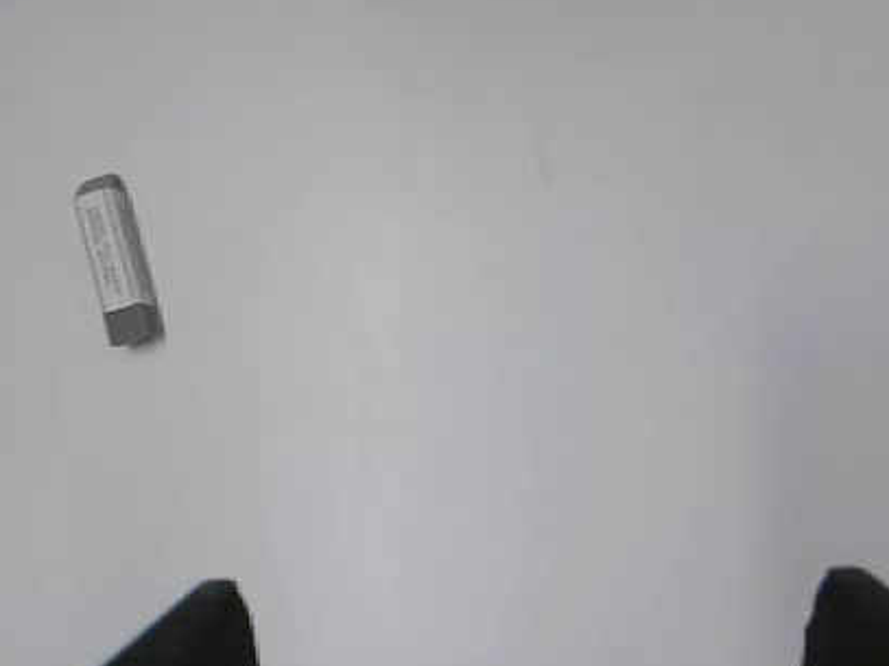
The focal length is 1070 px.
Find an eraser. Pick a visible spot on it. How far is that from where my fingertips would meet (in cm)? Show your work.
Where the fingertips would meet: at (534, 656), depth ≈ 12.1 cm
Eraser: at (114, 247), depth ≈ 38.9 cm
Forward = object depth - fingertip depth = 38.9 - 12.1 = 26.8 cm
Right of the fingertips ≈ -15.4 cm
Down from the fingertips ≈ -9.2 cm
Straight-line distance = sqrt(forward^2 + right^2 + down^2) = sqrt(26.8^2 + (-15.4)^2 + (-9.2)^2) = 32.2 cm
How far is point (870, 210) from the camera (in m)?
0.363
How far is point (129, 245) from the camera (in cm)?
39.1
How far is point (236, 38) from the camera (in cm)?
39.5
